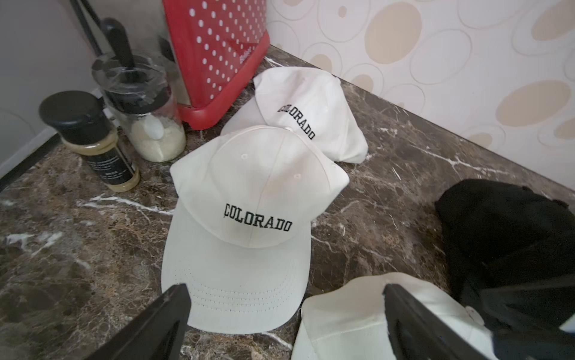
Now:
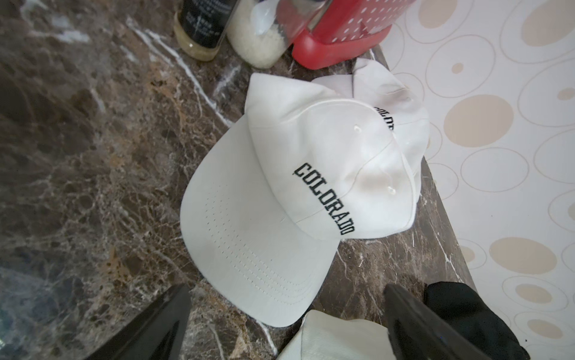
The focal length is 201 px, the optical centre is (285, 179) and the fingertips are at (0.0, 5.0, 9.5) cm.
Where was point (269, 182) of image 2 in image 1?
[213, 233]
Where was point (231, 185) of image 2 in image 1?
[188, 254]
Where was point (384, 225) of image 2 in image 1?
[311, 203]
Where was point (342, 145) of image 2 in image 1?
[240, 174]
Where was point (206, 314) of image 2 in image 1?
[218, 349]
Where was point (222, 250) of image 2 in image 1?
[198, 303]
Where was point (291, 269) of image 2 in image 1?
[265, 281]
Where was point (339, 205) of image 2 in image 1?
[260, 217]
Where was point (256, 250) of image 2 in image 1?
[226, 286]
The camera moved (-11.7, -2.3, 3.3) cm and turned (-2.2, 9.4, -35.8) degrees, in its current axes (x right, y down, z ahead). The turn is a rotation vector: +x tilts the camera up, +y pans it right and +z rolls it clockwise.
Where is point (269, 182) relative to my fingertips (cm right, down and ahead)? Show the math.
Match in image 1: (213, 233)
Lens distortion: small
Without the rotation = (213, 233) rotated by (2.2, -9.4, 35.8) degrees = (158, 163)
Shift in x = 158 − 269 = -111 px
Pixels from centre = 158 − 285 = -127 px
Depth = (focal length × move right − pixels from centre × move ahead) ÷ shift = (201 × (-11.7) − (-127) × 3.3) ÷ (-111) = (-2351.7 − (-419.1)) ÷ (-111) = -1932.6 ÷ (-111) = 17.4 cm
Right of the camera = (x − centre x) × depth ÷ focal length = (269 − 285) × 17.4 ÷ 201 = -1.4 cm
Down from the camera = (y − centre y) × depth ÷ focal length = (182 − 179) × 17.4 ÷ 201 = 0.3 cm
Offset = (right, down, depth) − fingertips = (-1.4, 0.3, 17.4) − (0.0, 5.0, 9.5) = (-1.4, -4.7, 7.9) cm
Between the fingers? no
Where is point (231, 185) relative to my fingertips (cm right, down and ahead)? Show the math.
Match in image 1: (188, 254)
Lens distortion: small
Without the rotation = (188, 254) rotated by (2.2, -9.4, 35.8) degrees = (119, 165)
Shift in x = 119 − 231 = -112 px
Pixels from centre = 119 − 285 = -166 px
Depth = (focal length × move right − pixels from centre × move ahead) ÷ shift = (201 × (-11.7) − (-166) × 3.3) ÷ (-112) = (-2351.7 − (-547.8)) ÷ (-112) = -1803.9 ÷ (-112) = 16.1 cm
Right of the camera = (x − centre x) × depth ÷ focal length = (231 − 285) × 16.1 ÷ 201 = -4.3 cm
Down from the camera = (y − centre y) × depth ÷ focal length = (185 − 179) × 16.1 ÷ 201 = 0.5 cm
Offset = (right, down, depth) − fingertips = (-4.3, 0.5, 16.1) − (0.0, 5.0, 9.5) = (-4.3, -4.5, 6.6) cm
Between the fingers? no
